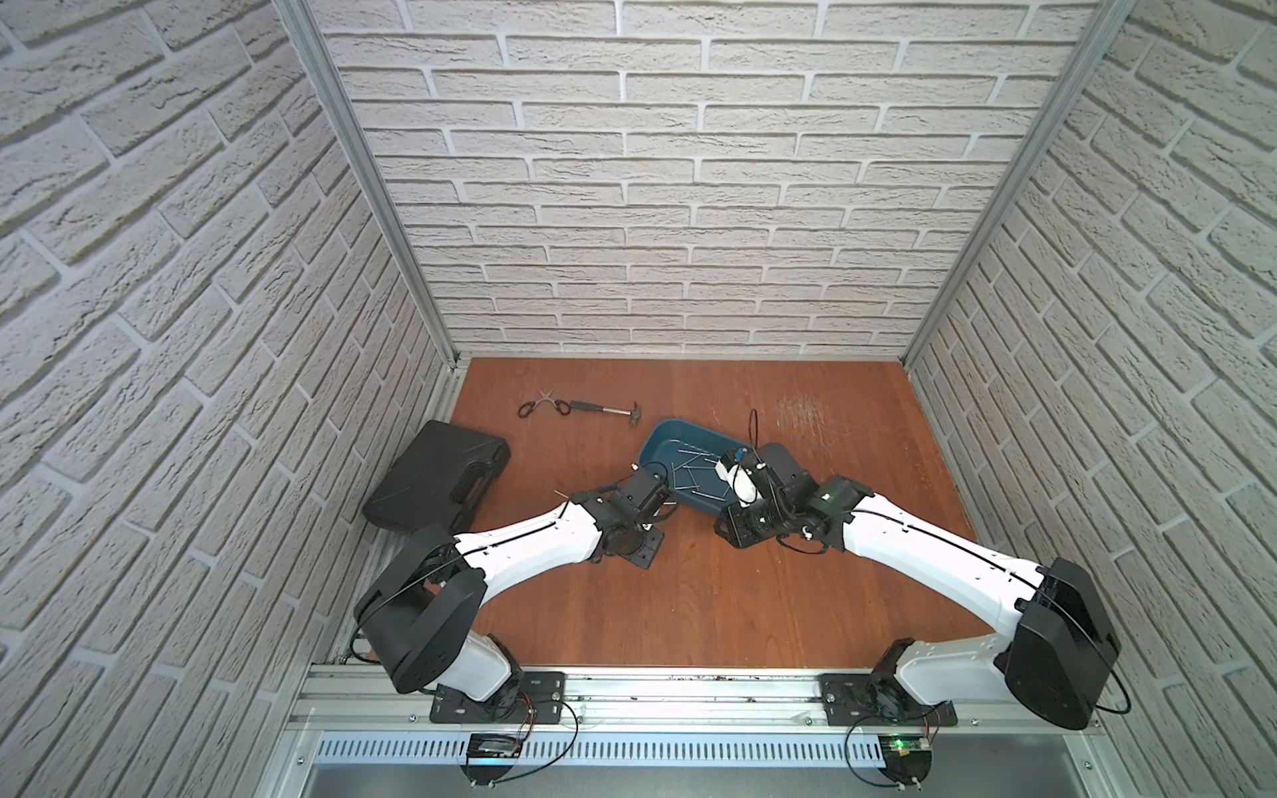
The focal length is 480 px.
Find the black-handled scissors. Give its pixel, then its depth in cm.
(526, 409), 112.0 cm
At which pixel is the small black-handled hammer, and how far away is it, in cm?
(634, 414), 110.3 cm
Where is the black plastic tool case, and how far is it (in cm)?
(443, 462), 96.5 cm
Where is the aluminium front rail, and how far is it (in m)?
(608, 720), 0.748 m
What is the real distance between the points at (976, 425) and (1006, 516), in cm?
19.5
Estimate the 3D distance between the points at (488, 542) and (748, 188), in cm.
79.2
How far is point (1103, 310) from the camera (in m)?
0.725
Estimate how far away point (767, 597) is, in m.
0.861
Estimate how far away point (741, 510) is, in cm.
73.2
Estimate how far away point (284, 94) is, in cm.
70.6
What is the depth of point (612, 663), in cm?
79.2
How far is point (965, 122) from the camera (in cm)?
83.8
